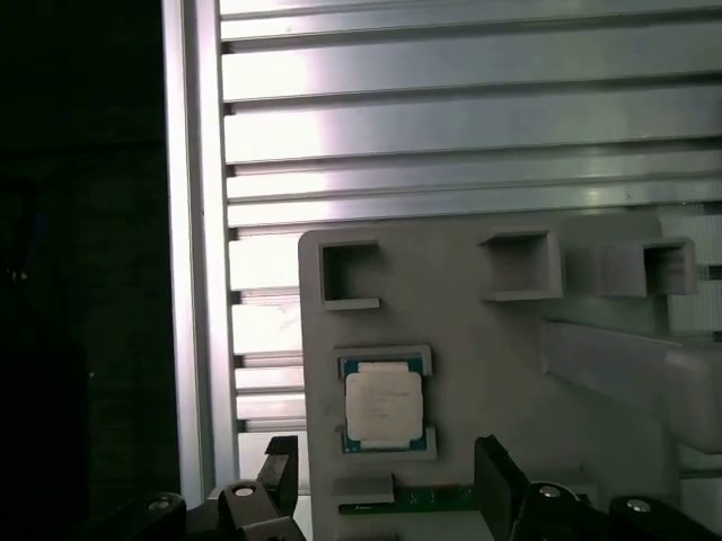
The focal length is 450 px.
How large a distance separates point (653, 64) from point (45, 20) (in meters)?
1.410

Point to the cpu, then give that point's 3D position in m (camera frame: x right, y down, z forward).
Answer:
[382, 406], at (0.014, 0.074, 0.252)

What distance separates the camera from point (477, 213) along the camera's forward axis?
27.5 centimetres

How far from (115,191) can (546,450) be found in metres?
1.169

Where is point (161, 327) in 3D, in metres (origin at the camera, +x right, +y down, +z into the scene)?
(-0.491, 0.131, 1.112)

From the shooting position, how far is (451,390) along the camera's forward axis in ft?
0.872

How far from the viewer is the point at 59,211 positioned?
1129 mm

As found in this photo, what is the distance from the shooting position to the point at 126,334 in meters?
1.115

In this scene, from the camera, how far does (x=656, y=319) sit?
0.264 m

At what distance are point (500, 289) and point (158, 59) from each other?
1179mm

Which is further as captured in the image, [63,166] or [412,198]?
[63,166]

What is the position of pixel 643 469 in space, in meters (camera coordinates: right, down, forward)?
(0.168, 0.115, 0.262)

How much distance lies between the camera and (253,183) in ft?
0.924

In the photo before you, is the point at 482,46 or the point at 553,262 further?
the point at 482,46

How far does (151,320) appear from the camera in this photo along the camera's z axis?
1.114 m

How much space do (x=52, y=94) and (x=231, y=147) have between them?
1166 millimetres

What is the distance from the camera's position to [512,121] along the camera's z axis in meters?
0.276

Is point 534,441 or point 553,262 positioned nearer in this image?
point 553,262
